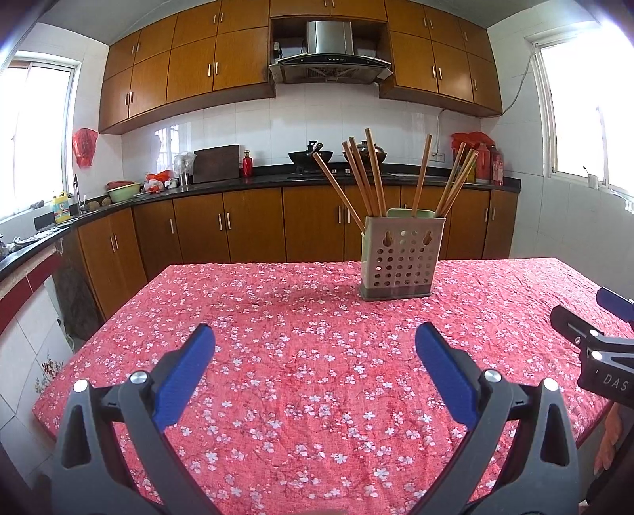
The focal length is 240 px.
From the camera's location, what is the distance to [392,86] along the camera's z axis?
4.696 feet

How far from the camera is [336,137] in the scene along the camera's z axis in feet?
6.05

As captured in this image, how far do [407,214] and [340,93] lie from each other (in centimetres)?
185.4

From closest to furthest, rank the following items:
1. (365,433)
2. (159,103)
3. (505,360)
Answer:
(365,433) < (505,360) < (159,103)

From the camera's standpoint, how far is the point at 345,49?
1309 millimetres

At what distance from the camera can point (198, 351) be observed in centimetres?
9.1

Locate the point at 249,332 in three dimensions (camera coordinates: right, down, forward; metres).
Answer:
(-0.093, 0.104, 0.324)

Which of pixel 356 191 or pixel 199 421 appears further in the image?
pixel 356 191

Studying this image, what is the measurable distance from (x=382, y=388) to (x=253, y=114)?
6.917ft

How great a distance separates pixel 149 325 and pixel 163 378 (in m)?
0.34

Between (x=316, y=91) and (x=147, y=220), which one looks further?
(x=316, y=91)

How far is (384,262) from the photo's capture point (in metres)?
0.38

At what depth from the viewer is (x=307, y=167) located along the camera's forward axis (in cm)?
162.7

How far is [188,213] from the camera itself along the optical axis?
1.44m

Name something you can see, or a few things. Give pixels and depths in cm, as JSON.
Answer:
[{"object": "worktop", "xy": [277, 317], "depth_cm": 36.1}]

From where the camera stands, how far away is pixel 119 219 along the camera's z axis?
1258 mm

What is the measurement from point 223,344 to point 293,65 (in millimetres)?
1740

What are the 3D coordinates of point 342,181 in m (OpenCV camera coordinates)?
(0.160, -0.476, 1.440)
